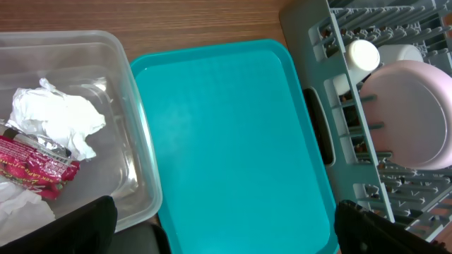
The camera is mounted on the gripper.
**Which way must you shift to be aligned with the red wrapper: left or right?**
Left

